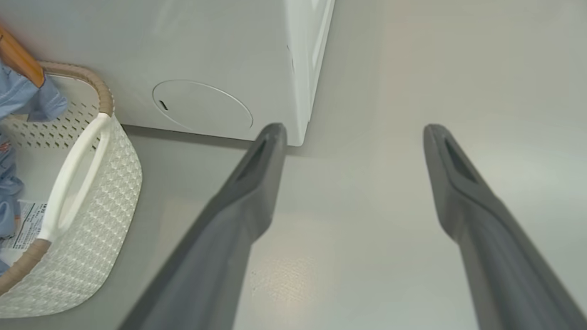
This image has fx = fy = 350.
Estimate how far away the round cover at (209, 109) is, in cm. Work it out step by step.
Actual span ≈ 10.6 cm
Edge pixels: (153, 98), (252, 118)
Span in the image = √((252 − 153)² + (118 − 98)²) = 101 px
Depth = focal length × actual span ÷ span in the image = 350 × 10.6 ÷ 101 = 36.7 cm
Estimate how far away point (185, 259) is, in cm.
6.6
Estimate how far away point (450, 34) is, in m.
0.624
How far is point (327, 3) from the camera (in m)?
0.529
